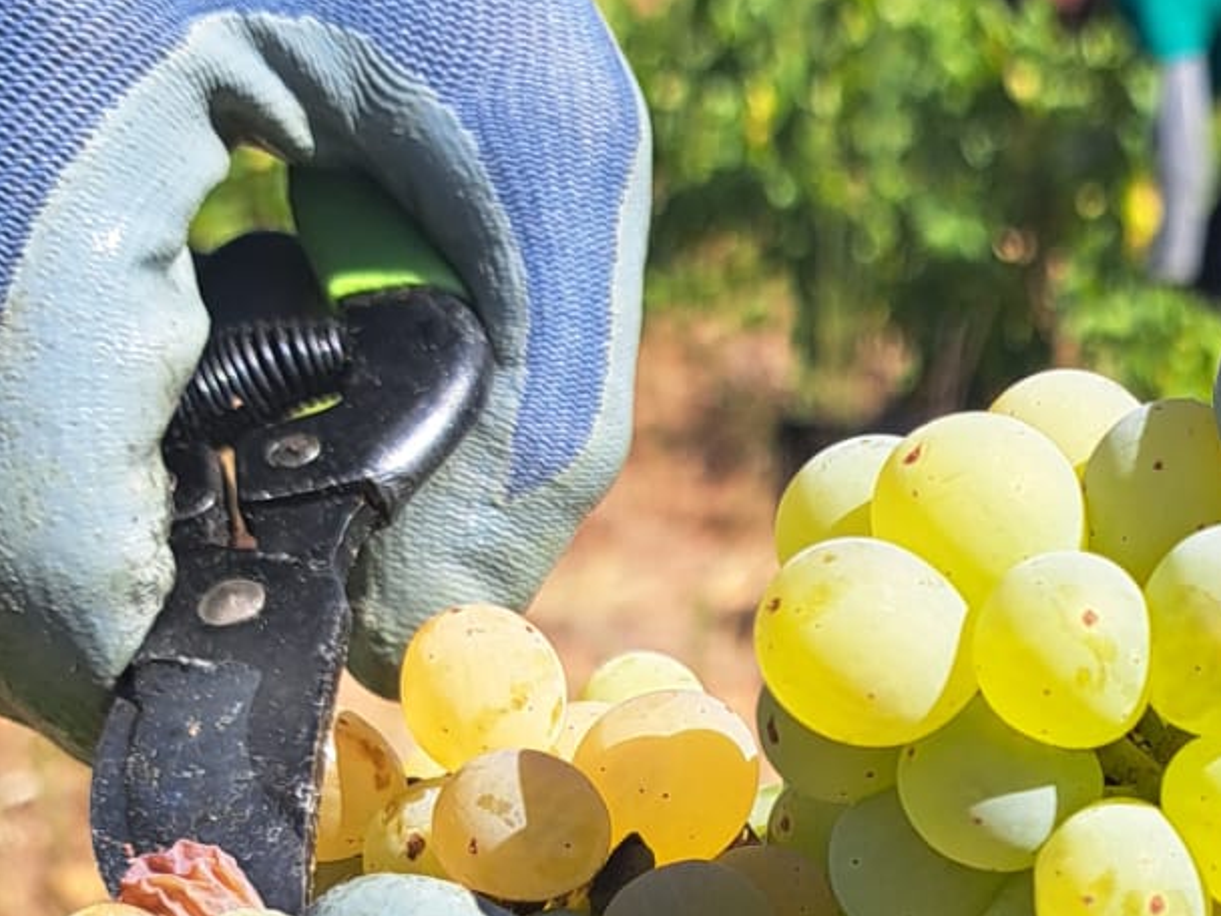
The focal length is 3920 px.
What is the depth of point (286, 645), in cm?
41.8
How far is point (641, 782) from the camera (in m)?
0.37
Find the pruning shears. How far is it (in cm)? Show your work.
Position in the image: (282, 523)
Opposite edges: (117, 878), (372, 187)
Apparent span = sqrt((372 - 117)^2 + (878 - 187)^2) = 737 px
True span: about 8.2 cm
Depth = focal length * true span / apparent span = 3920 * 8.2 / 737 = 43.6 cm
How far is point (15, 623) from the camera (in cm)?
41.8
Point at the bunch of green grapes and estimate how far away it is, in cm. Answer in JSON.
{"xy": [838, 878], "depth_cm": 35.0}
